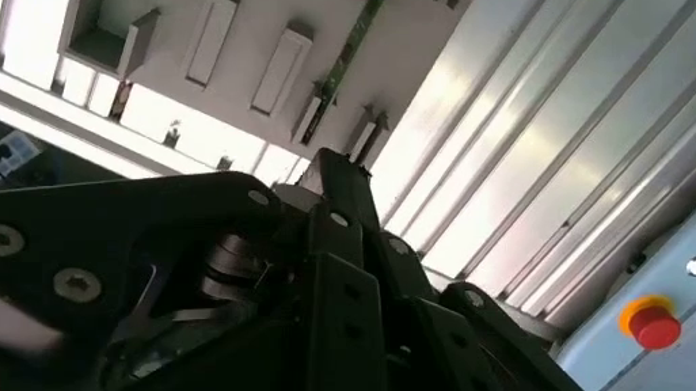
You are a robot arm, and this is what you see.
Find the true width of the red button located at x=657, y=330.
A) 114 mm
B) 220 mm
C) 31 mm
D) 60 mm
C) 31 mm
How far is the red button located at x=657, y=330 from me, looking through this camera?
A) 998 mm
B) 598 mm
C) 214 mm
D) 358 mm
D) 358 mm
